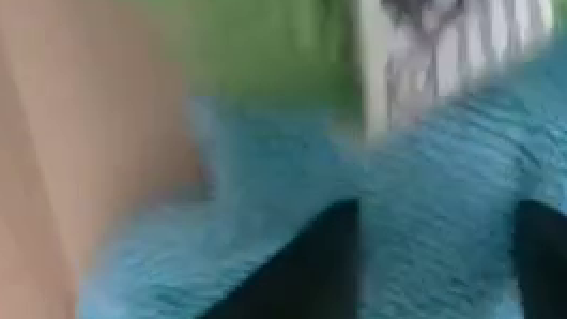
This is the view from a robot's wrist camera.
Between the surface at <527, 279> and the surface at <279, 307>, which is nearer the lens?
The surface at <279, 307>
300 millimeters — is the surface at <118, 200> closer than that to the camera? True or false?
True
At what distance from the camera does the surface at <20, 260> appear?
~142 millimeters
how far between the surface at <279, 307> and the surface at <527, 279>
~45 millimeters
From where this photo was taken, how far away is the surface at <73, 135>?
~131 millimeters
